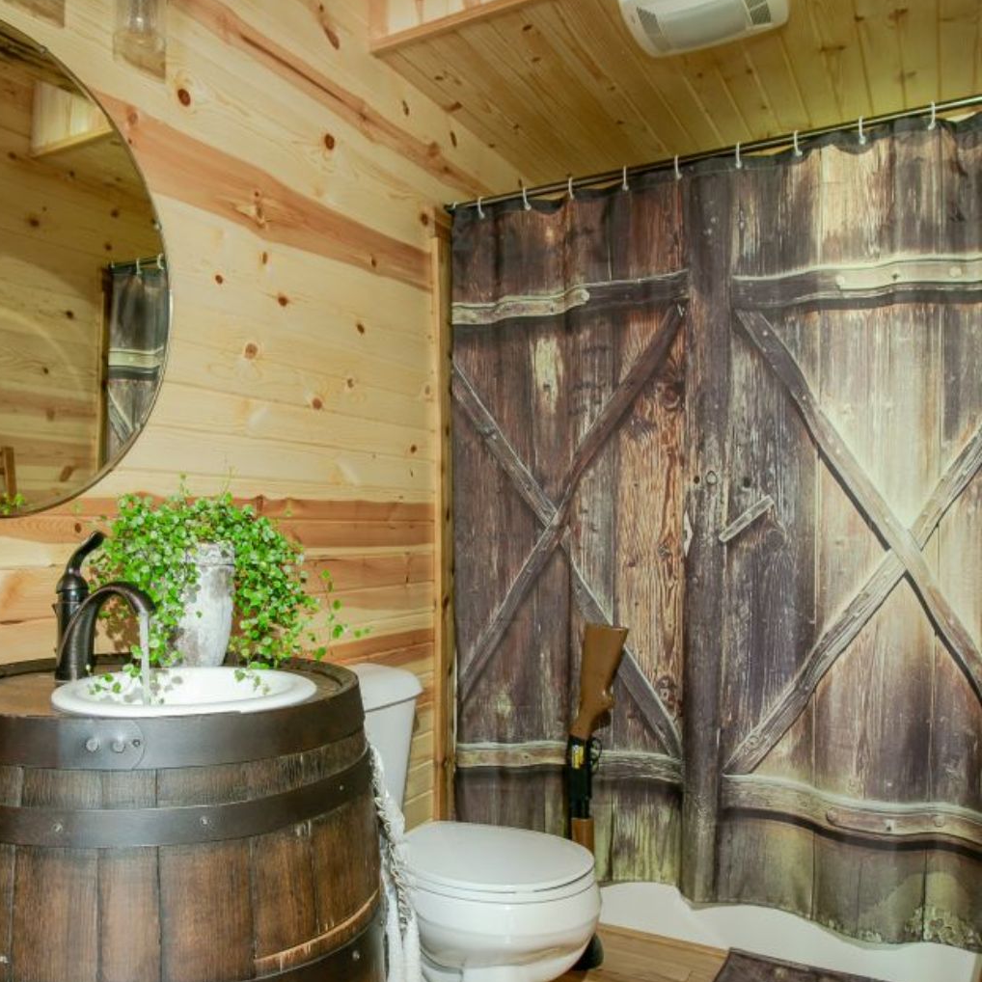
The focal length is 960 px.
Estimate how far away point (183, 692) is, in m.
1.225
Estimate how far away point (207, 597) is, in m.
1.447
